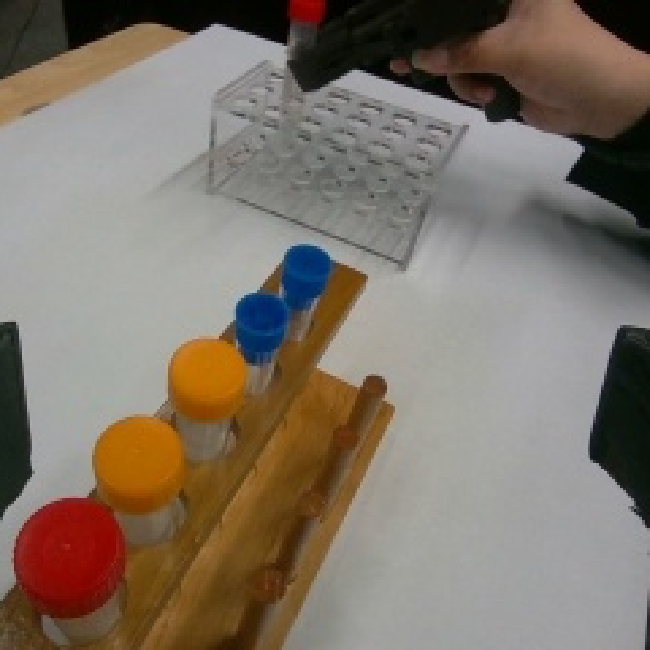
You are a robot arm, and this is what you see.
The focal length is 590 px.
Comparing the red cap with the wooden rack, the nearer to the camera is the red cap.
The true width of the red cap is 0.021 m.
